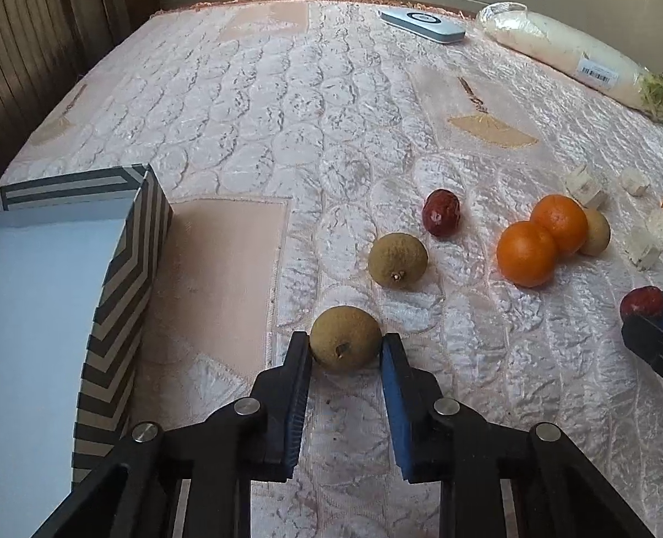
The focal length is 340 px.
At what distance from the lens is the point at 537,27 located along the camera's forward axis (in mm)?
273

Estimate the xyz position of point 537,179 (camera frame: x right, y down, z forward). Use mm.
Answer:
(140, -61, 194)

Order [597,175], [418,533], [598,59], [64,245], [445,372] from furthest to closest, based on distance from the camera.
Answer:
[598,59] > [597,175] > [64,245] > [445,372] > [418,533]

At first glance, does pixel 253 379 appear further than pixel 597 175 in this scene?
No

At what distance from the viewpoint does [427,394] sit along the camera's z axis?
0.09 metres

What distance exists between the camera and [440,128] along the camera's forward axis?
21.5 cm

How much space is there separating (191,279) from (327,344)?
7.3cm

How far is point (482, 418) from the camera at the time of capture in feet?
0.23

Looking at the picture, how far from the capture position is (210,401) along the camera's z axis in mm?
119

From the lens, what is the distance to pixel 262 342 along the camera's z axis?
13.3cm

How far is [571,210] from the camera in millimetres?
140

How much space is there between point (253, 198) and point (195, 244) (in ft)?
0.13

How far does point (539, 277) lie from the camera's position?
13.7 centimetres

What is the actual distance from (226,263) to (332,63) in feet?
0.70

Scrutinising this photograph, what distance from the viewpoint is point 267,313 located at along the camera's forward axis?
14.0 centimetres

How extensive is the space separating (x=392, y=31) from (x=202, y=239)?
0.33 metres

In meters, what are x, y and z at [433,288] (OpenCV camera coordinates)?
(0.046, 0.009, 0.149)

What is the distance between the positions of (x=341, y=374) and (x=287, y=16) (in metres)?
0.41

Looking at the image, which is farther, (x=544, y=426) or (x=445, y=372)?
(x=445, y=372)

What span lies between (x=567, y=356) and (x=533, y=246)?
5.7 cm

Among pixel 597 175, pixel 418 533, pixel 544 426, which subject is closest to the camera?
pixel 544 426

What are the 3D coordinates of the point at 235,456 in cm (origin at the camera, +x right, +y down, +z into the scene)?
(-2.1, 4.0, 6.2)
